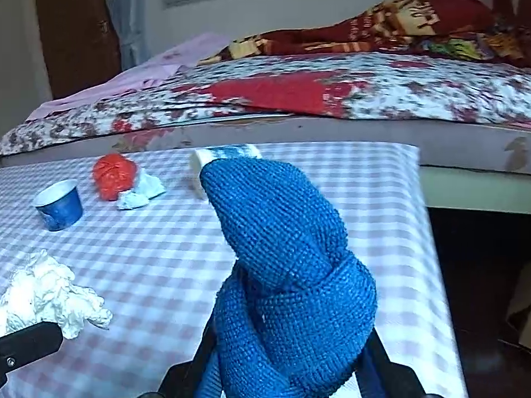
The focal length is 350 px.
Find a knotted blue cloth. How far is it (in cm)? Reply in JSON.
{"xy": [295, 306], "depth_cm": 8.9}
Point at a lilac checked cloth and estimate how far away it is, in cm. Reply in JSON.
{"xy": [159, 262], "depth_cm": 35.6}
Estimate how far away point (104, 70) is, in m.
2.033
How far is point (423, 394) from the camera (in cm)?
7.8
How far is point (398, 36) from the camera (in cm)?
120.8
